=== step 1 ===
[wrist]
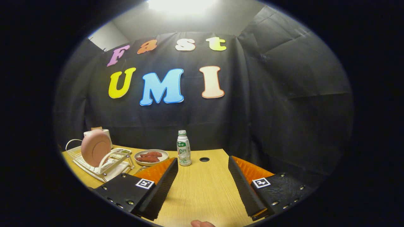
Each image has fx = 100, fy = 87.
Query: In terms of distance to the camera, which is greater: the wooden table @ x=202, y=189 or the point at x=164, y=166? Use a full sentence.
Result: Checking the wooden table @ x=202, y=189 against the point at x=164, y=166, the farther from the camera turns out to be the wooden table @ x=202, y=189.
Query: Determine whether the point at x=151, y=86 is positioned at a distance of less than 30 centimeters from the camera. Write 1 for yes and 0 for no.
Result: 0
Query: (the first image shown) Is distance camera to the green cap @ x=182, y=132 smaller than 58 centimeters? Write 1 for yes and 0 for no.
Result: 1
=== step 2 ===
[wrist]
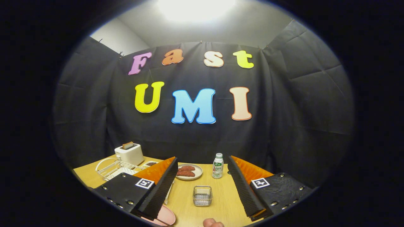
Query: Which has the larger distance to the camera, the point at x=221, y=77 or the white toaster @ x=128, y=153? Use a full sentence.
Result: Between the point at x=221, y=77 and the white toaster @ x=128, y=153, the one lying at greater depth is the point at x=221, y=77.
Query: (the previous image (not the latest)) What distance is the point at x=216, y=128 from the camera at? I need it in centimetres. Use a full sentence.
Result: Relative to the camera, the point at x=216, y=128 sits at a depth of 71.0 centimeters.
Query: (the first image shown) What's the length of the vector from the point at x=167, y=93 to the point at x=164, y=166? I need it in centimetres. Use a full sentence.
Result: The distance from the point at x=167, y=93 to the point at x=164, y=166 is 66.0 centimeters.
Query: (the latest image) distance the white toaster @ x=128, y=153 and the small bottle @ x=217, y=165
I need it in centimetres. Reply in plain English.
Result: Straight-line distance, the white toaster @ x=128, y=153 to the small bottle @ x=217, y=165: 56.5 centimeters.
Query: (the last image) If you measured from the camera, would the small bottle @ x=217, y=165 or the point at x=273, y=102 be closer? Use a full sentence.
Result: Out of the small bottle @ x=217, y=165 and the point at x=273, y=102, closest to the camera is the small bottle @ x=217, y=165.
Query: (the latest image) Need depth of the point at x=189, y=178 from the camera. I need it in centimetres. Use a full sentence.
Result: Along the camera's viewing axis, the point at x=189, y=178 is 49.6 centimeters out.
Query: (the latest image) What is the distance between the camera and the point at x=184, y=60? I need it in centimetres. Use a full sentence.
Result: The estimated depth of the point at x=184, y=60 from the camera is 79.8 centimeters.
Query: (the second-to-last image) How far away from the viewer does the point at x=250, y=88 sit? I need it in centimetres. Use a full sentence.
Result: From the lens, the point at x=250, y=88 is about 71.6 centimeters away.
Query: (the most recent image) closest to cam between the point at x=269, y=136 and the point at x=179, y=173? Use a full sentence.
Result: Checking the point at x=269, y=136 against the point at x=179, y=173, the one with less depth is the point at x=179, y=173.
